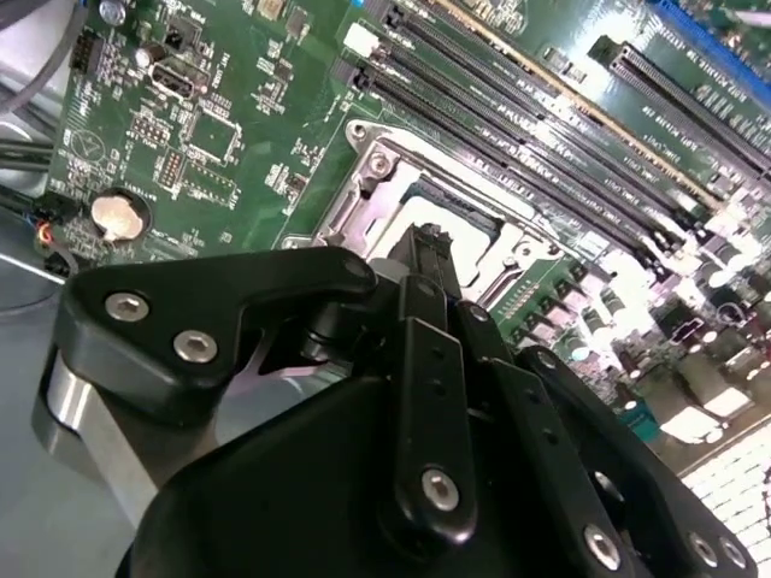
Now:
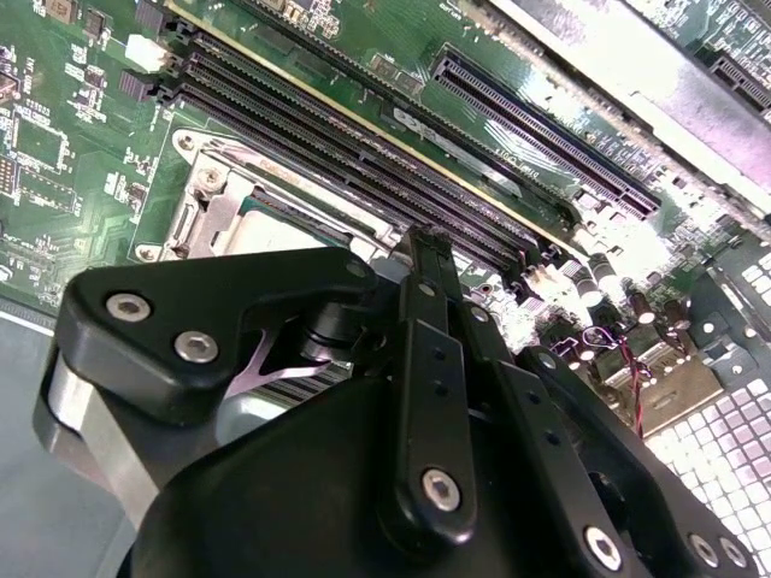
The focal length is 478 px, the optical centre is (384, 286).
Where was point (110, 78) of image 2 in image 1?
[297, 71]
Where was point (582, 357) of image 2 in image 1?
[704, 338]
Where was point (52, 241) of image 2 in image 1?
[199, 235]
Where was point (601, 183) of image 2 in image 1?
[746, 162]
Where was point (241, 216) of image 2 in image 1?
[402, 203]
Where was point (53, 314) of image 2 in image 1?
hidden
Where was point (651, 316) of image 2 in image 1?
out of view
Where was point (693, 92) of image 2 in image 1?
out of view
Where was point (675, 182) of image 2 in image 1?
out of view
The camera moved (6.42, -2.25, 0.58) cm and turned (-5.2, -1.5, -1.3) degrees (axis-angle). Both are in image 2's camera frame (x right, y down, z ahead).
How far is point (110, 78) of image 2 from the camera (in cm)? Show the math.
Match in image 1: (297, 71)
Lens distortion: small
Without the rotation = (297, 71) rotated by (5.2, 1.5, 1.3) degrees = (312, 16)
Disparity in x = 312 - 110 = 202 px
Pixels from centre = 312 - 384 = -72 px
Depth = (focal length × move right - pixels from centre × move ahead) / disparity = (478 × 6.42 - (-72) × 0.58) / 202 = (3068.76 - (-41.76)) / 202 = 3110.52 / 202 = 15.4 cm
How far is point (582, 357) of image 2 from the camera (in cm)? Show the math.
Match in image 1: (704, 338)
Lens distortion: small
Without the rotation = (704, 338) rotated by (5.2, 1.5, 1.3) degrees = (719, 302)
Disparity in x = 719 - 582 = 137 px
Pixels from centre = 719 - 384 = 335 px
Depth = (focal length × move right - pixels from centre × move ahead) / disparity = (478 × 6.42 - 335 × 0.58) / 137 = (3068.76 - 194.3) / 137 = 2874.46 / 137 = 21.0 cm
